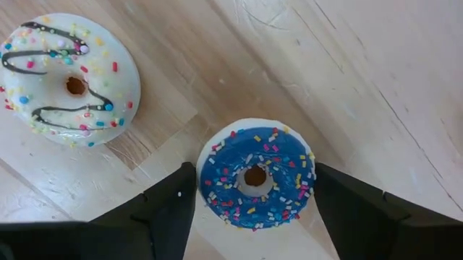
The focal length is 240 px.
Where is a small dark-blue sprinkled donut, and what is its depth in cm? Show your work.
Location: (271, 156)
Edges: (197, 176), (315, 171)
Size in pixels = √((315 - 197)² + (176 - 171)²) = 118 px
Physical size ≈ 4.2 cm
Distance from the camera = focal length · physical size / size in pixels = 240 · 4.2 / 118 = 8.5 cm
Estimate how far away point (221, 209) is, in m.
0.086
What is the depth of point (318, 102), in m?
0.097
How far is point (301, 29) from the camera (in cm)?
8.9
